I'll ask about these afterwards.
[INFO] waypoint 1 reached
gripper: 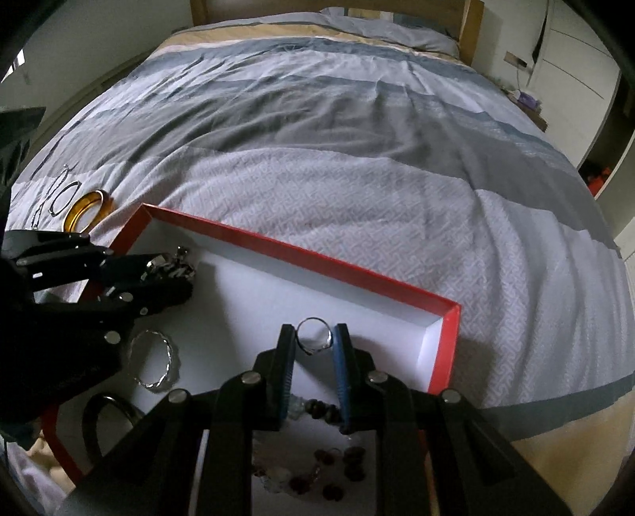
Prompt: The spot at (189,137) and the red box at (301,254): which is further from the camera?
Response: The spot at (189,137) is further.

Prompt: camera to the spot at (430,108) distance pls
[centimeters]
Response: I'd say 27.1 centimetres.

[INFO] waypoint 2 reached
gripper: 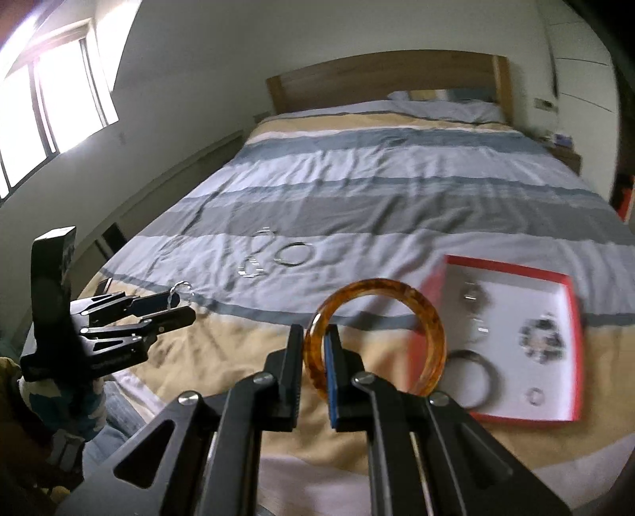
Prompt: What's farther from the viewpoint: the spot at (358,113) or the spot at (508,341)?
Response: The spot at (358,113), it's more distant.

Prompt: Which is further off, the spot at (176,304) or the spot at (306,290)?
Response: The spot at (306,290) is the farther one.

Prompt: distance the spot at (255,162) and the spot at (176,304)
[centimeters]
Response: My estimate is 99.3 centimetres.

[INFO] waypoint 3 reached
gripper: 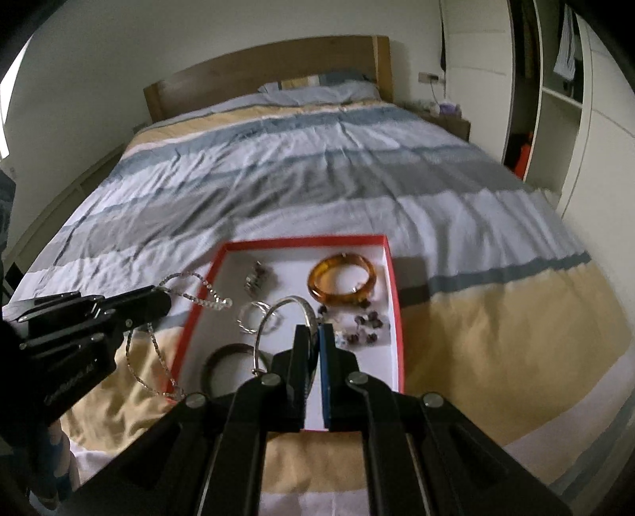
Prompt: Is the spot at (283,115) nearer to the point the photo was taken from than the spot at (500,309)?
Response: No

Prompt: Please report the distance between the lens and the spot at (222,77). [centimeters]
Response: That's 124.9 centimetres.

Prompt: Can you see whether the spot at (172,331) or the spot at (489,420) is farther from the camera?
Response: The more distant is the spot at (172,331).

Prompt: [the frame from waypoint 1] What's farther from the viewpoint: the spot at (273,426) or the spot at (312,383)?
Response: the spot at (312,383)

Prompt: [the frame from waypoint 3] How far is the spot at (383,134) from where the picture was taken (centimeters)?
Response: 65.8 centimetres.

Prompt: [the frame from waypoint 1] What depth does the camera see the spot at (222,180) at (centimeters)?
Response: It's about 18.7 centimetres away.

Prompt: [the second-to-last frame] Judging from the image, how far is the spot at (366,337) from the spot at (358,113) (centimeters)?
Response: Roughly 139.9 centimetres.

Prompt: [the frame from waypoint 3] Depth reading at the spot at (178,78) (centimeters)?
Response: Somewhere near 118.8 centimetres.

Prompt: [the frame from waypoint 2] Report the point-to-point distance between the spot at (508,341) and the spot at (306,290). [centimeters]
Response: It comes to 29.6 centimetres.

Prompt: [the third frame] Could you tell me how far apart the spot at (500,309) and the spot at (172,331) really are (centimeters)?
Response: roughly 37.2 centimetres

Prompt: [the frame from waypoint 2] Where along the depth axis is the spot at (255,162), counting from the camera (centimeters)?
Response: 105.6 centimetres, roughly.

